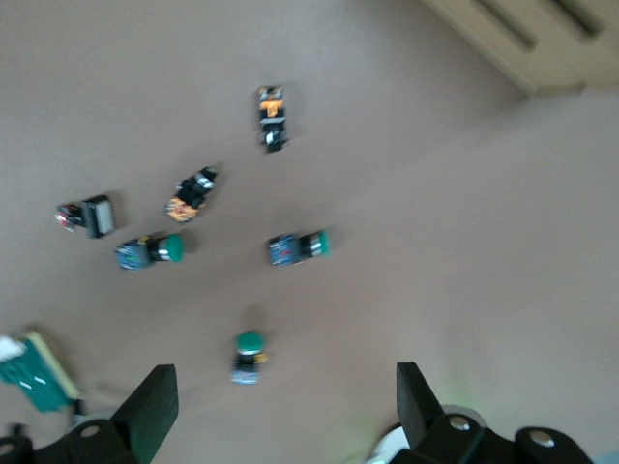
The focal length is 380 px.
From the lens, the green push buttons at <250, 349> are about 54.5 centimeters away.
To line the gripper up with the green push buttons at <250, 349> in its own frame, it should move 7.6 centimeters left and 15.3 centimeters down.
